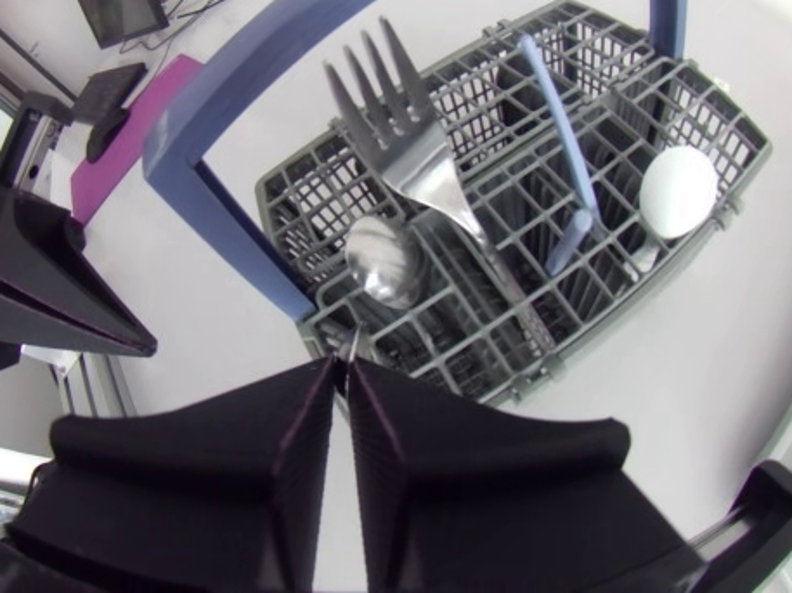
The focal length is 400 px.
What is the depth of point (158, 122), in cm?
8.1
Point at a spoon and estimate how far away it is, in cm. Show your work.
Location: (383, 262)
Opposite edges: (356, 220), (414, 302)
Apparent span = √((414 - 356)² + (302 - 220)²) = 100 px
Physical span ≈ 3.3 cm
Depth = focal length · physical span / apparent span = 400 · 3.3 / 100 = 13.2 cm
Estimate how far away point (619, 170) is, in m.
0.123
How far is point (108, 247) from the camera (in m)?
0.472
